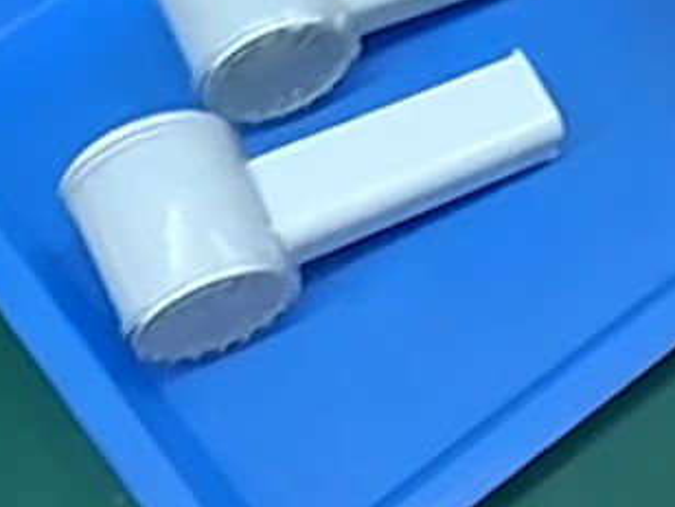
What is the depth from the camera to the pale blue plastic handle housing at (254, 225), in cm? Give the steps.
Opposite edges: (99, 279), (530, 62)
True span across the line of sight ≈ 15.2 cm
Span in pixels = sqrt((530 - 99)^2 + (279 - 62)^2) = 483 px
Focal length ≈ 1360 px
Distance from the camera = focal length * true span / span in pixels = 1360 * 15.2 / 483 = 42.8 cm
